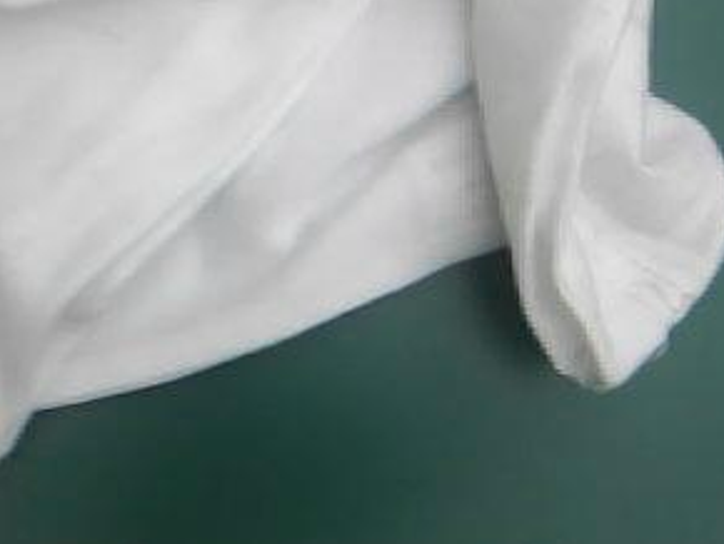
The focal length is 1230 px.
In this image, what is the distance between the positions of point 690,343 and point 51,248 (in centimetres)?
11.6

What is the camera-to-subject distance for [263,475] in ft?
0.712

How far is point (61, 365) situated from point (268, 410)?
0.122 feet

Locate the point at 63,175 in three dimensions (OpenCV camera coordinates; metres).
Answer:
(-0.052, -0.017, 0.214)

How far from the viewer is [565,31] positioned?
22.2cm

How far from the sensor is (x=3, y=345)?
211mm

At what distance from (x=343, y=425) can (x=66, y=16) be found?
0.087 meters

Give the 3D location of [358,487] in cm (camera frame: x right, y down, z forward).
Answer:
(-0.1, 3.9, 21.9)

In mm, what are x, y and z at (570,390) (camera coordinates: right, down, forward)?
(38, 21, 224)

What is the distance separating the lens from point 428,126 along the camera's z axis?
0.222 meters

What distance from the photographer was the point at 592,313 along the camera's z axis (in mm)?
221

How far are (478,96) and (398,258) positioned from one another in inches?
1.27

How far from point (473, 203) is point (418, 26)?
3.3cm

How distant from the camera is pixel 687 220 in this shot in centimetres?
22.6

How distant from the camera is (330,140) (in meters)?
0.220

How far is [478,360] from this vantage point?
22.2cm

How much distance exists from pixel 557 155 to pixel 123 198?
0.251 ft

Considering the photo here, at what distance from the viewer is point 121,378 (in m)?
0.213
